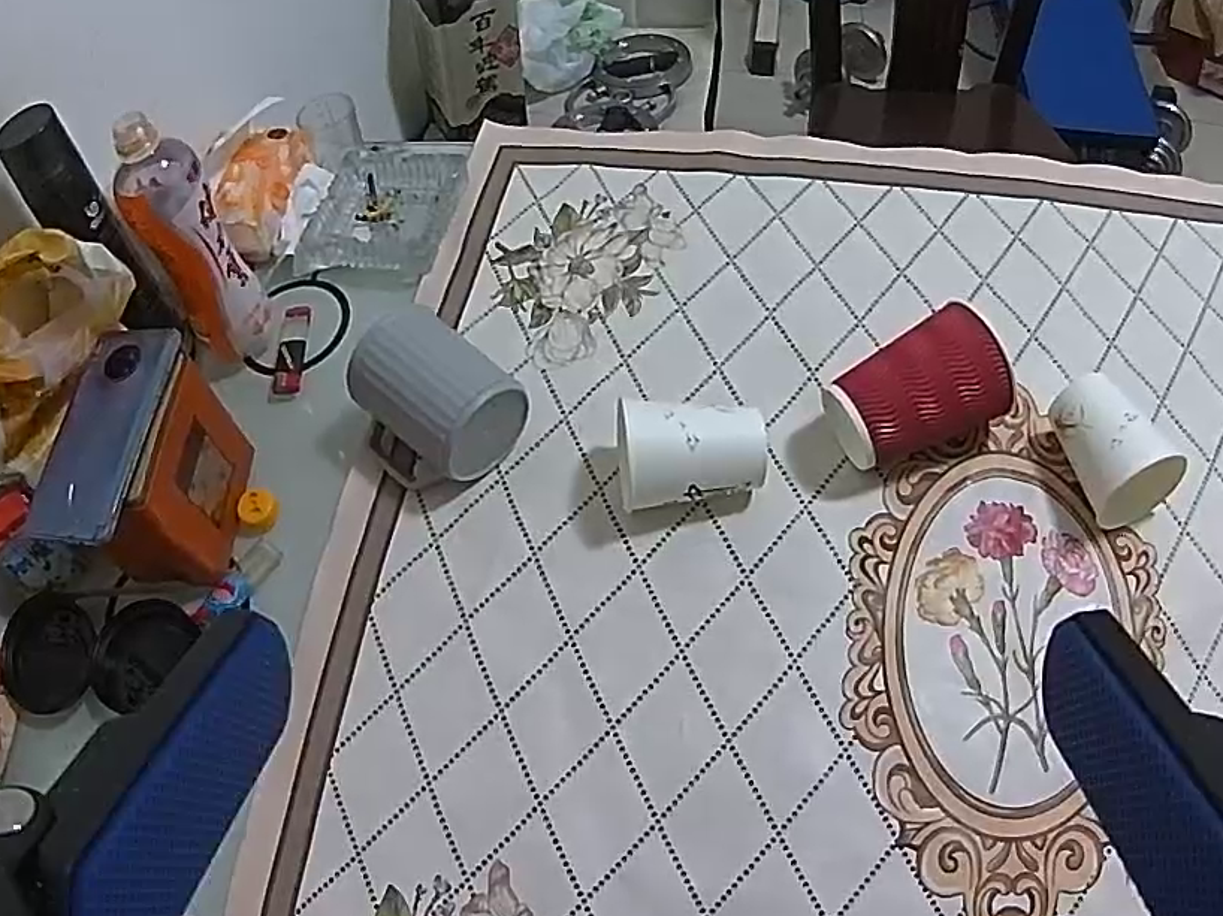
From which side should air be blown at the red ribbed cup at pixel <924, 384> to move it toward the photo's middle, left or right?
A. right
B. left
A
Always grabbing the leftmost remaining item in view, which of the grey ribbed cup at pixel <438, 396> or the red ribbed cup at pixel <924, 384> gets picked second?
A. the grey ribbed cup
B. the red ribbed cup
B
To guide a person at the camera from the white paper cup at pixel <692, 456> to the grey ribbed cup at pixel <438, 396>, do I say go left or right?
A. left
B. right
A
